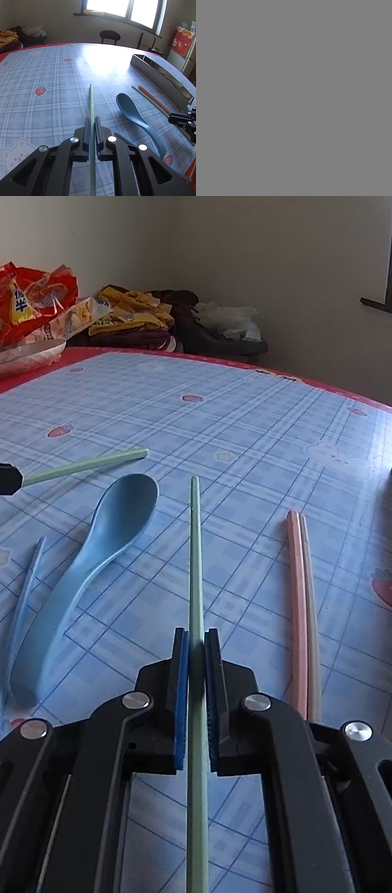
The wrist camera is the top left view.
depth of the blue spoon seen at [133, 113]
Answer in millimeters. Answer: 174 mm
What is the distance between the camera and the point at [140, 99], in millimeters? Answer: 222 mm
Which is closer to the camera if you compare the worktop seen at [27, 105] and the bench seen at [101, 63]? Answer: the worktop
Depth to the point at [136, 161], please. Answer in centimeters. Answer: 6.4 cm
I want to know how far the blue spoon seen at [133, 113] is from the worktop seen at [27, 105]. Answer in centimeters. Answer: 20.1 cm
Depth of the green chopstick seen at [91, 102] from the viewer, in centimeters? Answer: 17.0 cm
